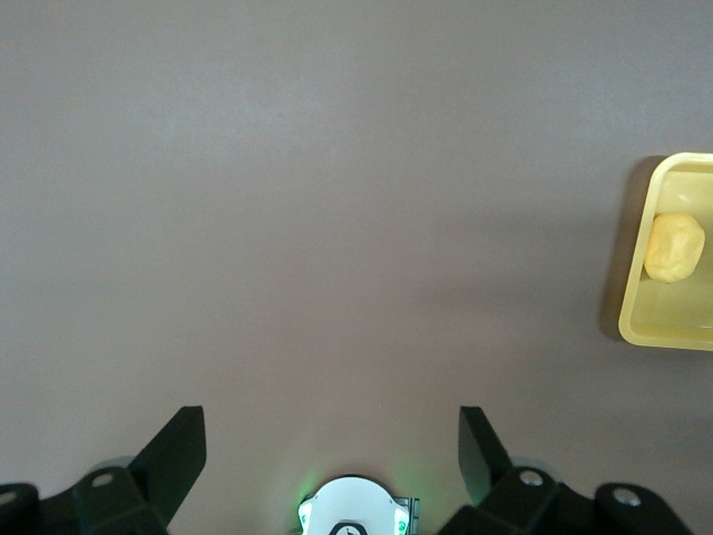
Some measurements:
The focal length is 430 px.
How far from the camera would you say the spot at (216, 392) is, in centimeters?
70.1 cm

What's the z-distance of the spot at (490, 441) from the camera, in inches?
4.9 in

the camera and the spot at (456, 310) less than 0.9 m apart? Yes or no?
Yes

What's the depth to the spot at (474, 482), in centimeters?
13.2 cm

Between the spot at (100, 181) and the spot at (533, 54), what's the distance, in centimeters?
62.4 cm

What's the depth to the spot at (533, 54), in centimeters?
54.4 cm

